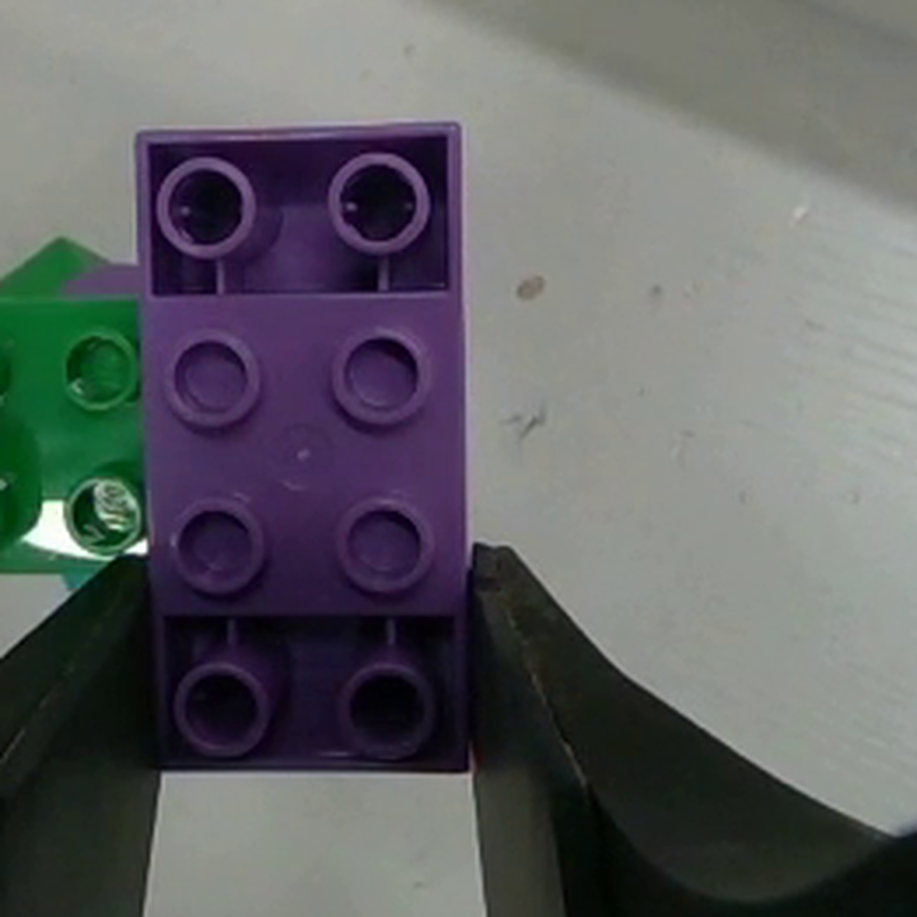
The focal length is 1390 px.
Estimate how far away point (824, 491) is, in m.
0.249
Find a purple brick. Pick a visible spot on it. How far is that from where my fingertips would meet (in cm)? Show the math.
Where the fingertips would meet: pixel (318, 581), depth ≈ 14.9 cm
Purple brick: pixel (264, 691), depth ≈ 12.9 cm
Forward = object depth − fingertip depth = 12.9 − 14.9 = -2.0 cm
Right of the fingertips ≈ -0.4 cm
Down from the fingertips ≈ 0.8 cm
Total distance = √(forward² + right² + down²) = √((-2.0)² + (-0.4)² + 0.8²) = 2.2 cm
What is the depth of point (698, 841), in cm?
7.3
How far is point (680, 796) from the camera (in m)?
0.082
